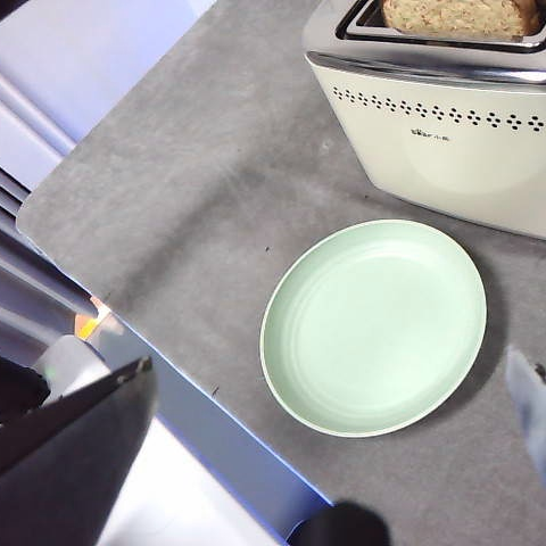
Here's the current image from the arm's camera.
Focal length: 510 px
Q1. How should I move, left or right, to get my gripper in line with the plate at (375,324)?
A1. right

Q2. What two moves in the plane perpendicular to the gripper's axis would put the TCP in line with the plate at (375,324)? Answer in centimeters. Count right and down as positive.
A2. [3.4, 13.2]

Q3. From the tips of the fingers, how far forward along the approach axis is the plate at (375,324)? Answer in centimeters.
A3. 28.2

